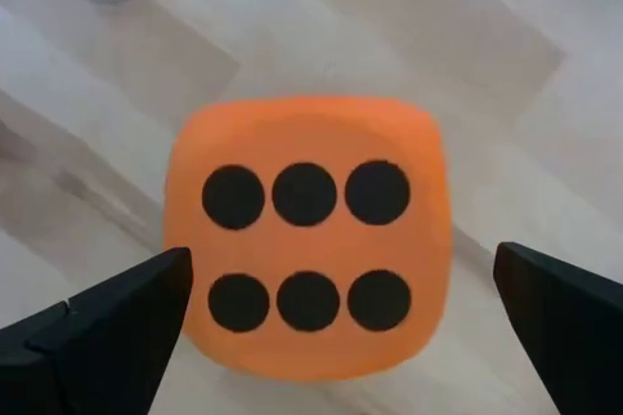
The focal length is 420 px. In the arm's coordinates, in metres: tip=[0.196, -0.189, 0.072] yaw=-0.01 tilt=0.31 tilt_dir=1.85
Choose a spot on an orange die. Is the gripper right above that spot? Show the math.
Orange die: pixel (308, 213)
Going straight down, the gripper lands at: (353, 267)
Error right in the image ~ -0.011 m
Error up in the image ~ 0.014 m
Image right, in the arm's axes = (cos(yaw), sin(yaw)) = (cos(-0.01), sin(-0.01)) = (1.000, -0.010)
Image up, in the arm's axes = (-sin(yaw), cos(yaw)) = (0.010, 1.000)
Move = error right * image right + error up * image up = -0.011 * (1.000, -0.010) + 0.014 * (0.010, 1.000) = (-0.011, 0.014) m
New position = tip + move = (0.196, -0.189) + (-0.011, 0.014) = (0.185, -0.175) m
Length of the move = sqrt((-0.011)**2 + 0.014**2) = 0.018 m
Lined up (within 0.02 m)? 0.018 < 0.02, so yes
